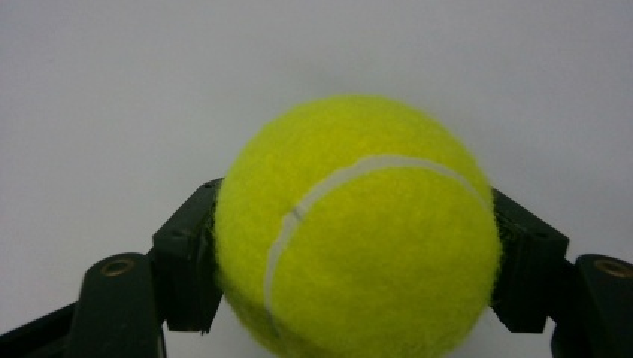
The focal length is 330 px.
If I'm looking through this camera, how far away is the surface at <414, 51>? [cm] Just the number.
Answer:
17
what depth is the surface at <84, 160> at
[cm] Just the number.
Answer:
17
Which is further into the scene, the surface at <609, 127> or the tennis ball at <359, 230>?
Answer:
surface at <609, 127>
